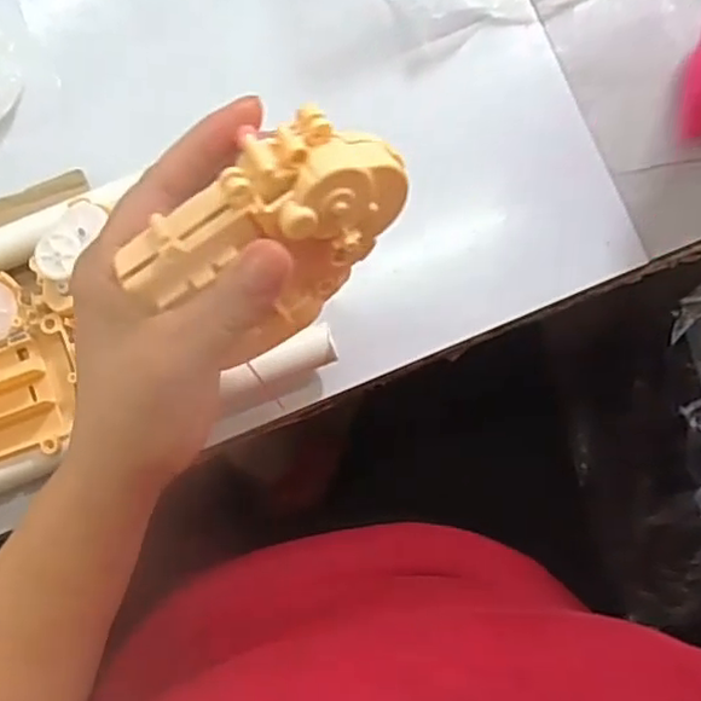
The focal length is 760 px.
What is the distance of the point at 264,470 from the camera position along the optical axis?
625mm

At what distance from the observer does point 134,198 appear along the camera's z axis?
259 millimetres

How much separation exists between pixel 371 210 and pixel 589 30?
8.84 inches

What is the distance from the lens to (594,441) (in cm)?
70.2

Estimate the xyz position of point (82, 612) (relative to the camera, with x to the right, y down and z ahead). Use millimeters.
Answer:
(-111, 109, 294)

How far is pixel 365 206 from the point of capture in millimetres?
261

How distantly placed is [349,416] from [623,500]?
248 mm

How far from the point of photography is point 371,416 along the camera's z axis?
64.8 centimetres

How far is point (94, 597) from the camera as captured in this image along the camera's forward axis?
29.6 centimetres

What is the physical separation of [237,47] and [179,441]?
9.79 inches

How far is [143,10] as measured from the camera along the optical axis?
1.378ft

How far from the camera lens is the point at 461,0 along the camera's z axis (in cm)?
42.1

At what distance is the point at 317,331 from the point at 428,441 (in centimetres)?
32.0

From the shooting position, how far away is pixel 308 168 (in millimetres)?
245

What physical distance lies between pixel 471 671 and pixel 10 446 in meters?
0.24

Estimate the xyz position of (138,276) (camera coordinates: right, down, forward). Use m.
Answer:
(-0.071, -0.024, 0.248)

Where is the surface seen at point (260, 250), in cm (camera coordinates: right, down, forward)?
(-3.0, -3.1, 24.6)
